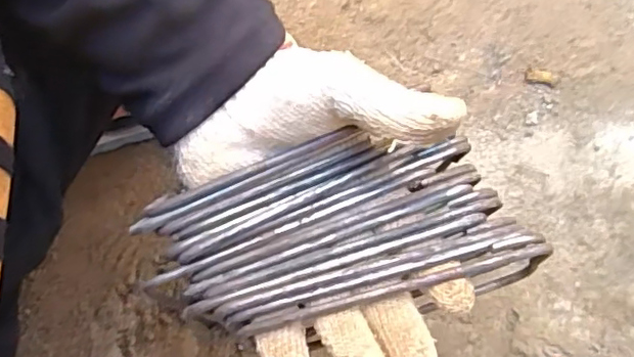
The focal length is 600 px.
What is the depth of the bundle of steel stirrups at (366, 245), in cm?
27.6
